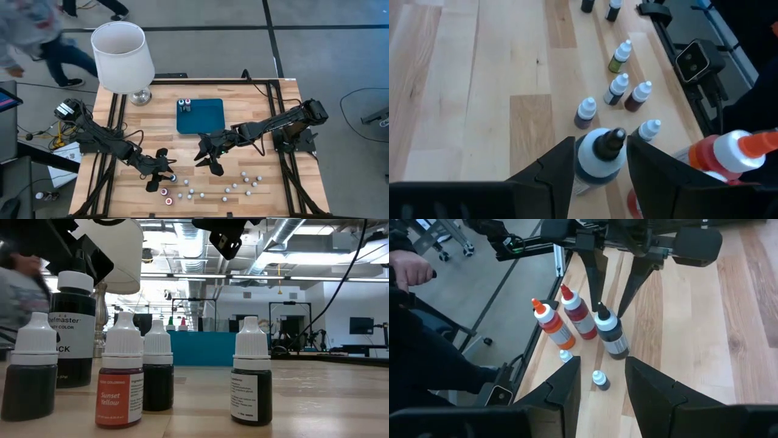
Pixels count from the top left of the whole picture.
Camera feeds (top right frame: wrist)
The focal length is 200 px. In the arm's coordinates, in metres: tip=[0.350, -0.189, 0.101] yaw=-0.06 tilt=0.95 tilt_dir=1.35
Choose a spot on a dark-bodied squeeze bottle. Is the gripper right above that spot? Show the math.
Dark-bodied squeeze bottle: pixel (599, 159)
Where the gripper would land: (603, 145)
Error right in the picture ≈ -0.002 m
Error up in the picture ≈ -0.006 m
Picture right, in the arm's axes = (cos(yaw), sin(yaw)) = (cos(-0.06), sin(-0.06)) = (0.998, -0.060)
Picture up, in the arm's axes = (-sin(yaw), cos(yaw)) = (0.060, 0.998)
Move = error right * picture right + error up * picture up = -0.002 * (0.998, -0.060) + (-0.006) * (0.060, 0.998) = (-0.002, -0.006) m
Goal = tip + move = (0.350, -0.189) + (-0.002, -0.006) = (0.348, -0.195) m
Distance to move = sqrt((-0.002)^2 + (-0.006)^2) = 0.006 m
Lined up (within 0.02 m)? 0.006 < 0.02, so yes
